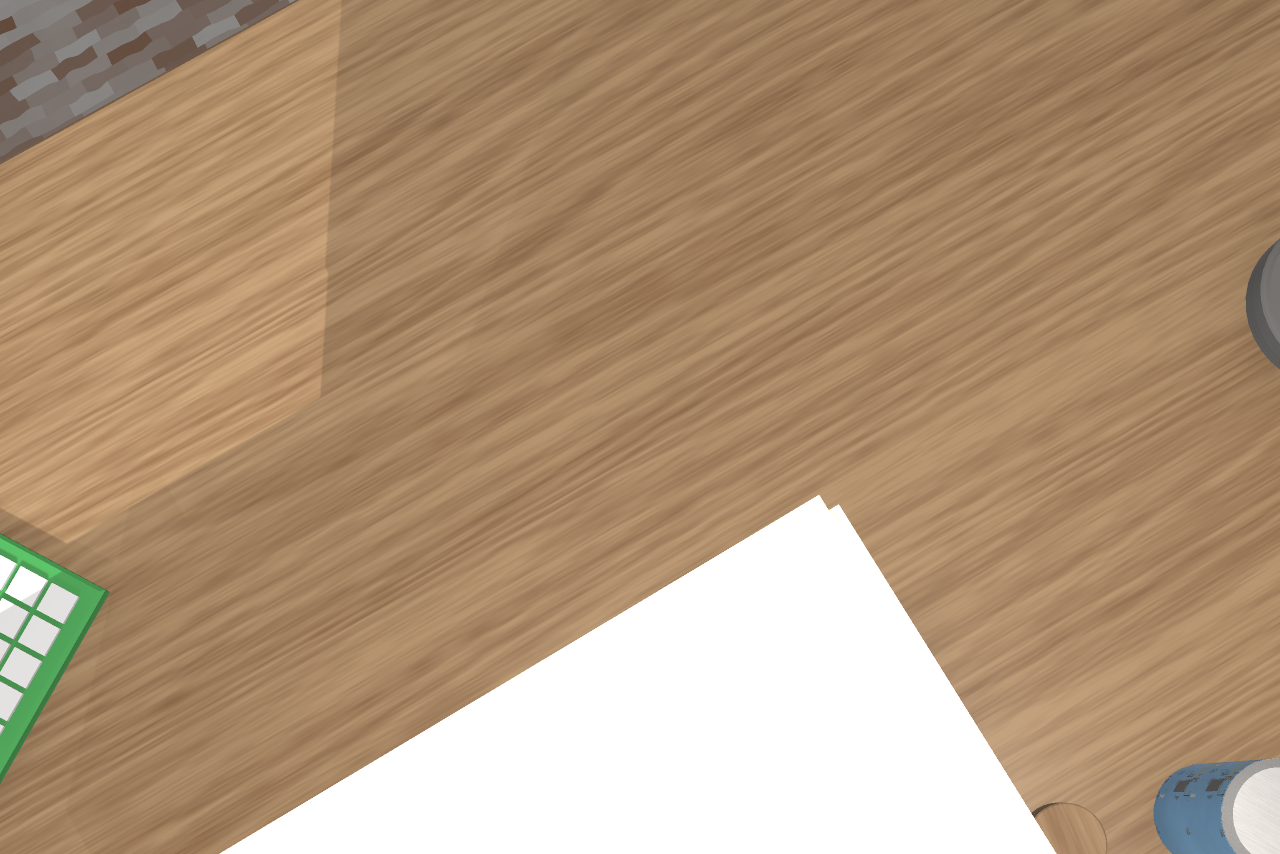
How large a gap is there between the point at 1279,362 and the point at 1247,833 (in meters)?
0.284

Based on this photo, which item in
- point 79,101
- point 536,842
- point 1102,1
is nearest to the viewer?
point 536,842

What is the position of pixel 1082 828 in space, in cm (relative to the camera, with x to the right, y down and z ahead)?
(22.7, 20.6, 105.4)

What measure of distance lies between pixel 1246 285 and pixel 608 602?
39.1 centimetres

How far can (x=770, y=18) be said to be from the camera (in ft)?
3.788

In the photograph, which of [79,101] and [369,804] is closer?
[369,804]

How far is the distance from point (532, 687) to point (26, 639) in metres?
0.571

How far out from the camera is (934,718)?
58.2 cm

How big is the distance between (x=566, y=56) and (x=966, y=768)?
2.166 ft

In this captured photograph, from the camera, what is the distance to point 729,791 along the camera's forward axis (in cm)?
57.8

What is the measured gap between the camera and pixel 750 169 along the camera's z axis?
113.9 cm

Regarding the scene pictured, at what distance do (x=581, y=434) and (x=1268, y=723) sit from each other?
395mm

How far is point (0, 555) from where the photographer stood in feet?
3.547

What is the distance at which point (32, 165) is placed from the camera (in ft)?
3.732

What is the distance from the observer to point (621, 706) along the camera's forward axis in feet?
1.910

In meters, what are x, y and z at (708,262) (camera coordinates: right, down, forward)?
(0.038, -0.090, 1.129)

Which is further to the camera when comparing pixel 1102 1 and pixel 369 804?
pixel 1102 1

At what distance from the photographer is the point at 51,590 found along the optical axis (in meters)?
1.078

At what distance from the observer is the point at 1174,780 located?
1.056 metres

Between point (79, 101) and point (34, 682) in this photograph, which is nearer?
point (34, 682)

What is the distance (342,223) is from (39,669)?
288 millimetres

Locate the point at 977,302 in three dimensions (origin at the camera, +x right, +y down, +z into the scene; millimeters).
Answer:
(185, -68, 1125)

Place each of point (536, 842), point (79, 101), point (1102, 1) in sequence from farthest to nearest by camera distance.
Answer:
point (79, 101) > point (1102, 1) > point (536, 842)
